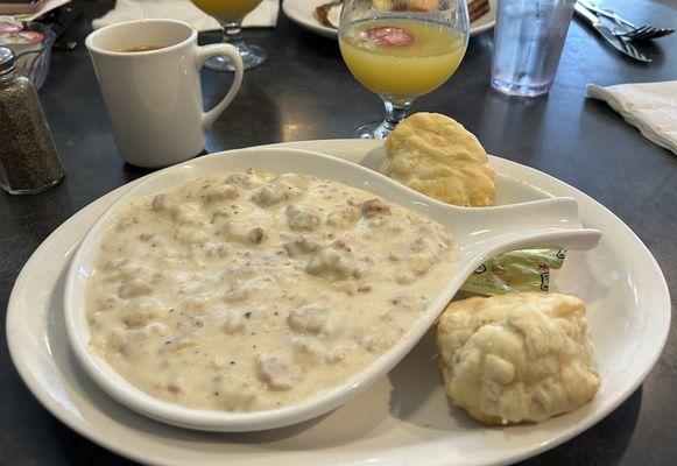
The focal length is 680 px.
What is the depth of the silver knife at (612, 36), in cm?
74.5
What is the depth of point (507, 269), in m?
0.388
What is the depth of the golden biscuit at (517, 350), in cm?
30.6
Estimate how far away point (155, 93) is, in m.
0.499
